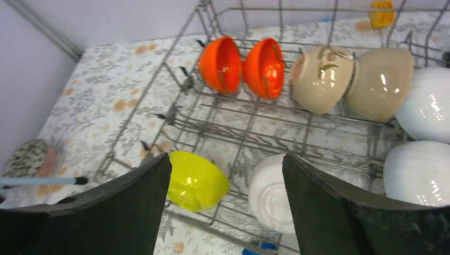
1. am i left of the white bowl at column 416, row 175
yes
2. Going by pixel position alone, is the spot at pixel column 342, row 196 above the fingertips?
No.
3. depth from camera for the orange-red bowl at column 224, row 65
Roughly 48.5 cm from the viewpoint.
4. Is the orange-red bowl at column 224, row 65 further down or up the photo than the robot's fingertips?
In the photo, the orange-red bowl at column 224, row 65 appears further up.
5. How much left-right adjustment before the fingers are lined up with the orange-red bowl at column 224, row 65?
It's 0.6 cm to the left.
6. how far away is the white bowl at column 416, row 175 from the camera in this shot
26.7 cm or so.
